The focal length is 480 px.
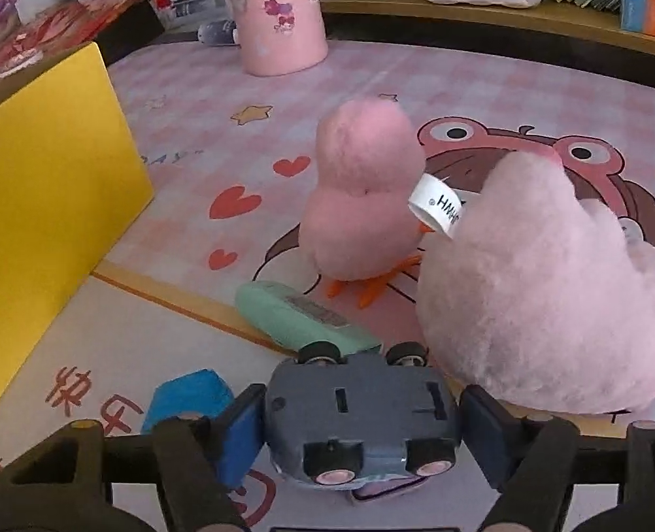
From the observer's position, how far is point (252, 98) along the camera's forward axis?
0.419 meters

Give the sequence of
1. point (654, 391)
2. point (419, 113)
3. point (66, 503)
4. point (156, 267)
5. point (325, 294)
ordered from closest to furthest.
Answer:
point (66, 503)
point (654, 391)
point (325, 294)
point (156, 267)
point (419, 113)

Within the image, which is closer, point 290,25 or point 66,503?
point 66,503

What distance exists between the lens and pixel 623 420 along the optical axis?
0.519 ft

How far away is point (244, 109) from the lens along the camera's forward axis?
0.404 metres

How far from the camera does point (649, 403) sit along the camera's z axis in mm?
159

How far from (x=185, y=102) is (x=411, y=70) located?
0.707 feet

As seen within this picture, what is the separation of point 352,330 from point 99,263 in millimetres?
181

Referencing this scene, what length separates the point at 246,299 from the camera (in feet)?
0.695

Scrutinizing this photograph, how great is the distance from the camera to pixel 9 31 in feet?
2.869

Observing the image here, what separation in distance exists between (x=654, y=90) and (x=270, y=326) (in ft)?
1.273

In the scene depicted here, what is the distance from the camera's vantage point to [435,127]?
331mm

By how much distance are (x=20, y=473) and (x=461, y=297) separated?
0.124 meters

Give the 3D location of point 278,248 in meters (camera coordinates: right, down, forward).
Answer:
(-0.027, -0.010, 0.263)

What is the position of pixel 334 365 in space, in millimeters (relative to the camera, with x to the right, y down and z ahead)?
(2, 28, 135)

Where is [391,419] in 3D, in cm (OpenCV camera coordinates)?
(1.6, 3.9, 11.8)

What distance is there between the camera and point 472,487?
0.154 meters

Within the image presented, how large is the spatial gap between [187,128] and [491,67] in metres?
0.273

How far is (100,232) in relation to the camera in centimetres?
28.3

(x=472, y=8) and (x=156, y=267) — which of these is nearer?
(x=156, y=267)

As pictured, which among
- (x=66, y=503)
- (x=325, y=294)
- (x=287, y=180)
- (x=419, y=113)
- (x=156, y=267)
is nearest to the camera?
(x=66, y=503)

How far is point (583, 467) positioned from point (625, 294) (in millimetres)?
76

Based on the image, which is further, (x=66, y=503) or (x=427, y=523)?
(x=427, y=523)
